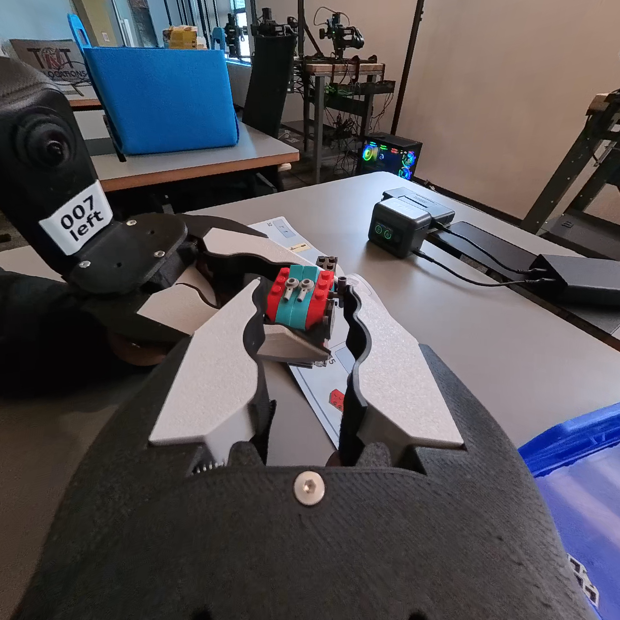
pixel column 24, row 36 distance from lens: 4790 millimeters
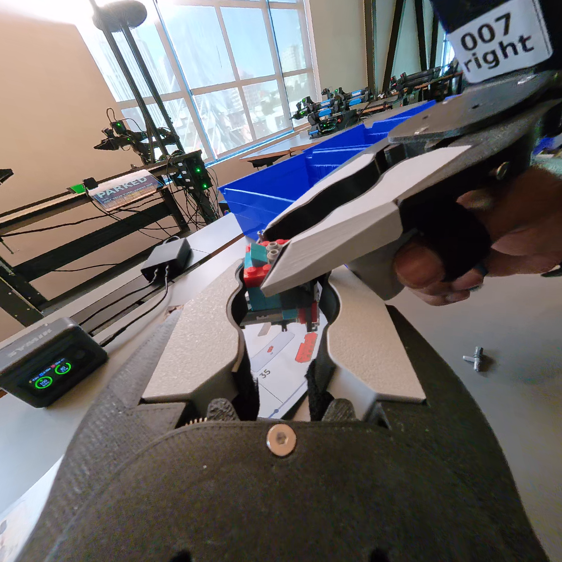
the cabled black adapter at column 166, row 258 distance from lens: 430 millimeters
